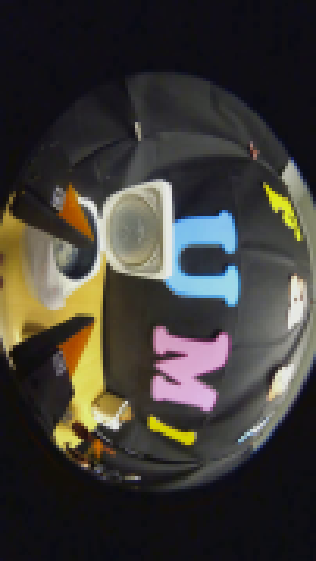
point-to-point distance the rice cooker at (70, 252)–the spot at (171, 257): 14.4in.
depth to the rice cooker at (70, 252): 14.9in.
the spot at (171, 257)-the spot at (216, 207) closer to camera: The spot at (171, 257).
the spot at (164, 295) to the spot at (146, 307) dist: 3.7in.
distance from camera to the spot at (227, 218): 16.2in.
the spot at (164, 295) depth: 19.1in.
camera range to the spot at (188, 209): 18.8in.
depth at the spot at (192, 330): 16.8in.
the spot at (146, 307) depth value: 20.2in.
